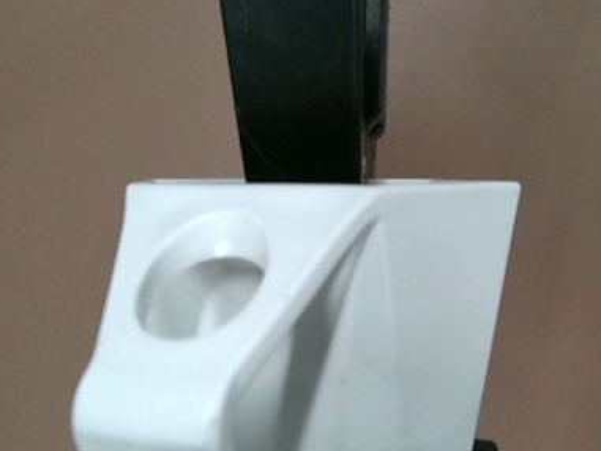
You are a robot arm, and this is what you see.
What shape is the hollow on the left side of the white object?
Round, like an oval.
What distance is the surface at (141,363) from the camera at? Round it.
about 4 inches
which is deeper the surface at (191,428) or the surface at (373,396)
the surface at (373,396)
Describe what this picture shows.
A glossy white plastic piece with a round hollow and a slanted groove is in front, with a dark black part rising behind it against a plain brown background.
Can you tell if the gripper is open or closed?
No, it isn't clear from this view.
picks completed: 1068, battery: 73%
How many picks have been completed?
1068 picks
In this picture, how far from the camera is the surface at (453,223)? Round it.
about 5 inches
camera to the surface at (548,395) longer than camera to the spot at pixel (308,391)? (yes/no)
yes
